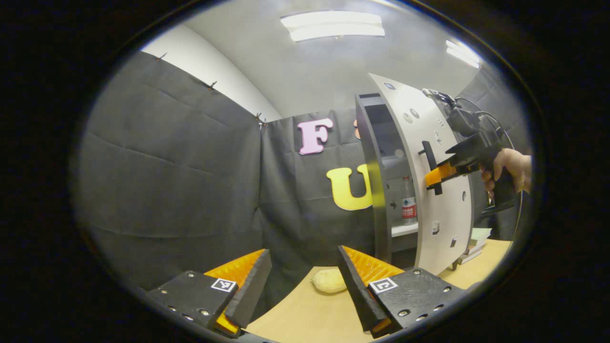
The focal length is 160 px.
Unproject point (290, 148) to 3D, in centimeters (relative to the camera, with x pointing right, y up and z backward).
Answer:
(-11.0, 24.1, -129.0)

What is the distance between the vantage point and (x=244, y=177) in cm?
107.0

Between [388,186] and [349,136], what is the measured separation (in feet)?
2.02

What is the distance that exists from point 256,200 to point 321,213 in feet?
1.65

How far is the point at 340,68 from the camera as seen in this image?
184.5 cm

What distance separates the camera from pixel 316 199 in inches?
41.64

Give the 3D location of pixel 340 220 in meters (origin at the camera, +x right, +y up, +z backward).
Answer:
(0.253, -0.361, -0.969)

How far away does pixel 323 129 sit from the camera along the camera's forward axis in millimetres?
1302

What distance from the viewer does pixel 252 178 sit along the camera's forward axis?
3.749 feet

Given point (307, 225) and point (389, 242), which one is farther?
point (307, 225)

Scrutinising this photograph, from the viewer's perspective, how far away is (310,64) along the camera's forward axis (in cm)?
177.3

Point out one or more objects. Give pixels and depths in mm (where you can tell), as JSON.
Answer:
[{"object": "cabinet door", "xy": [428, 195]}, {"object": "bottle", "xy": [409, 206], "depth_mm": 533}]

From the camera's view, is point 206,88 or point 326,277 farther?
point 206,88

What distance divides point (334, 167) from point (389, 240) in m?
0.76

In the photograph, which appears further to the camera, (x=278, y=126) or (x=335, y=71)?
(x=335, y=71)

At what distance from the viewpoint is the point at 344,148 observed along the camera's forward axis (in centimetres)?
117.4

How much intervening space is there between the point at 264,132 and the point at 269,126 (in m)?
0.08

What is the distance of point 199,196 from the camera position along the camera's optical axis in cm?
69.8
